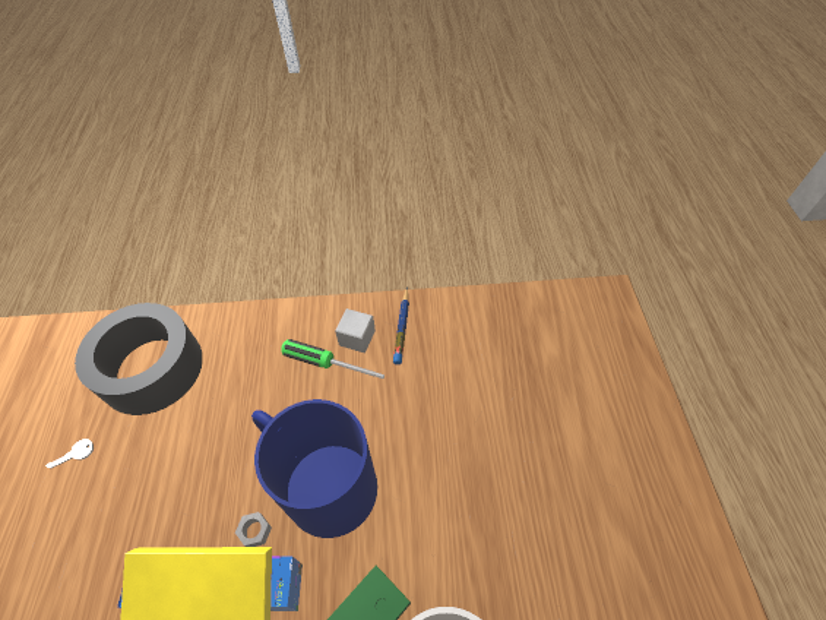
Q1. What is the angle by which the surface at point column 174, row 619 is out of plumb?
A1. About 65°.

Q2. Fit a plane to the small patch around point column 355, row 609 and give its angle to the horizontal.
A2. About 0°.

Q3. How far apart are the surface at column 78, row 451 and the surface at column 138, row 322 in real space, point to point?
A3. About 5.6 inches.

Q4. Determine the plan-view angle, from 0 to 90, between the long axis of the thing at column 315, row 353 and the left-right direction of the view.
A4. About 19°.

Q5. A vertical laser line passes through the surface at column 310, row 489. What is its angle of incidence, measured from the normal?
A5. About 0°.

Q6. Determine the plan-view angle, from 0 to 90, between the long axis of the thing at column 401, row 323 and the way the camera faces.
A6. About 7°.

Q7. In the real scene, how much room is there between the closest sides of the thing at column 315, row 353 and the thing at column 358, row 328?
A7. About 0.6 inches.

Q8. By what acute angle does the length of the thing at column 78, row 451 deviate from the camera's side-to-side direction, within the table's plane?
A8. About 22°.

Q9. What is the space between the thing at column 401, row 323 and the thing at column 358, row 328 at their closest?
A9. About 1.0 inches.

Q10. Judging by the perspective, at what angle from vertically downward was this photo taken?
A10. About 36°.

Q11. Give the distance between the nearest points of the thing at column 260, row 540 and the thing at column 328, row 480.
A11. About 0.7 inches.

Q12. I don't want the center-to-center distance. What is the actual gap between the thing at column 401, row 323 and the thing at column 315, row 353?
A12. About 0.8 inches.

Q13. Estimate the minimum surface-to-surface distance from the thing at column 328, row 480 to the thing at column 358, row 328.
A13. About 4.2 inches.

